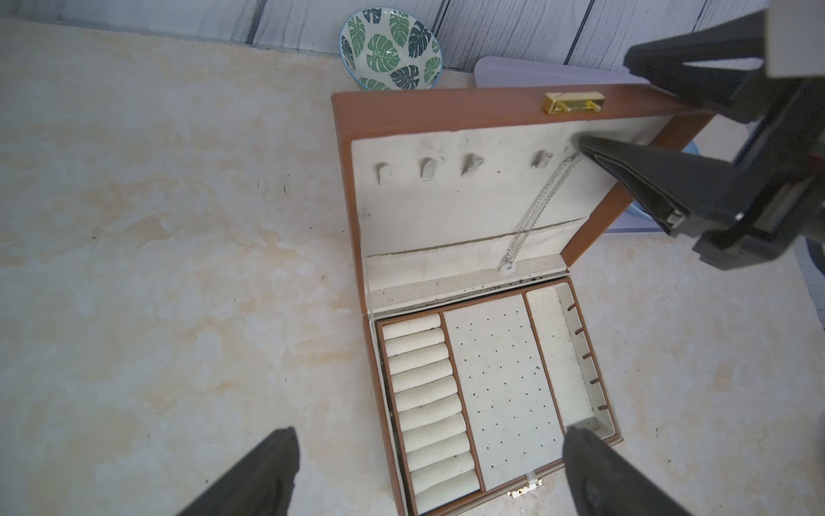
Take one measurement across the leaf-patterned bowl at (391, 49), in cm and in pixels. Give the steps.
True size ≈ 12.5 cm
Edge pixels: (340, 50), (439, 46)
Apparent size = √((439 - 340)² + (50 - 46)²) = 99 px
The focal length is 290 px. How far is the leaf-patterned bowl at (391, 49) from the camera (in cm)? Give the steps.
Depth = focal length · true size / apparent size = 290 · 12.5 / 99 = 36.6 cm
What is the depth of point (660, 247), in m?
0.436
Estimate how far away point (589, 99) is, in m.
0.143
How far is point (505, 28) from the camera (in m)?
0.400
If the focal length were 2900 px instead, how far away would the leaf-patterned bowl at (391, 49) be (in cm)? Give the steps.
Depth = focal length · true size / apparent size = 2900 · 12.5 / 99 = 366.2 cm
